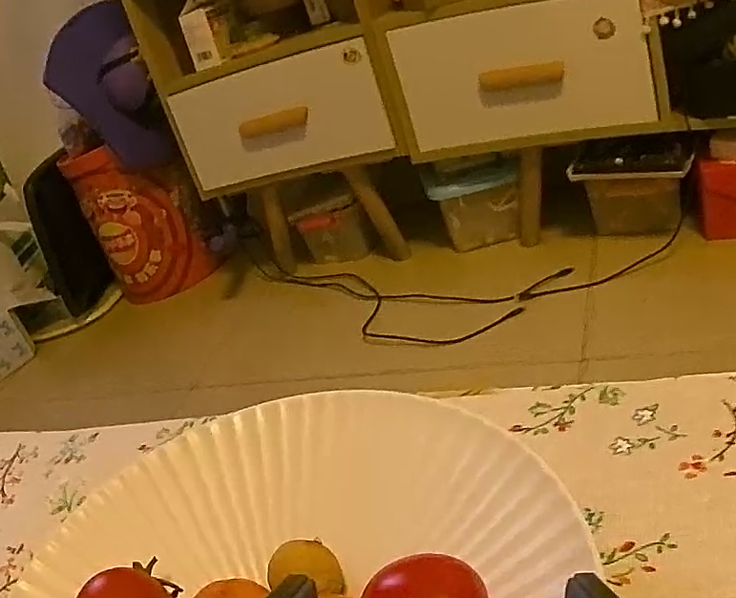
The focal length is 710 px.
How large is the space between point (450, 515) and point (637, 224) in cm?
92.7

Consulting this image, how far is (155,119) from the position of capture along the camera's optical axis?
1250mm

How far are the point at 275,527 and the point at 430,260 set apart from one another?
95.5cm

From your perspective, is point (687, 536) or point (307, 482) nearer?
point (687, 536)

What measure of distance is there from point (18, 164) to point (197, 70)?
0.830 meters

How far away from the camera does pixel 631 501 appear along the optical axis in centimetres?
22.5

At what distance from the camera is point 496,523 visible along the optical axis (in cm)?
20.3

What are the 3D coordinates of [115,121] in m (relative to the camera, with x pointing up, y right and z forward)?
(0.340, -0.469, 1.238)

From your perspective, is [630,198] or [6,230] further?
[6,230]

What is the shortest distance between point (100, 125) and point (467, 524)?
4.023 feet

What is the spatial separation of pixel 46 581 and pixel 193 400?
0.833 meters

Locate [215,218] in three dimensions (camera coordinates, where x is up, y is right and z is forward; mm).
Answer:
(159, -292, 1340)

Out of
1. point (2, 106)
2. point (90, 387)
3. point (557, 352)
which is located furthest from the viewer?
point (2, 106)

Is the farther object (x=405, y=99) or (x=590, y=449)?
(x=405, y=99)

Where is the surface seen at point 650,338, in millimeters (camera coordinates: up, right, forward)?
(-42, 348, 833)

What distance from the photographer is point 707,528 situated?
20.4 cm

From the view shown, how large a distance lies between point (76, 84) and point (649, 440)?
1.230 metres

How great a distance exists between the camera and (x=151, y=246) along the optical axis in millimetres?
1360

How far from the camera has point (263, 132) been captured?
1112 mm

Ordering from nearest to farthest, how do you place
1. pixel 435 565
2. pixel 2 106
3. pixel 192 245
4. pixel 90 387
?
1. pixel 435 565
2. pixel 90 387
3. pixel 192 245
4. pixel 2 106

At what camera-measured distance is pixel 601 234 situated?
107.7 cm

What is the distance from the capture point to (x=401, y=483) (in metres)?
0.235

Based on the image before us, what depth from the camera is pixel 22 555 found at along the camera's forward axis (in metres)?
0.305
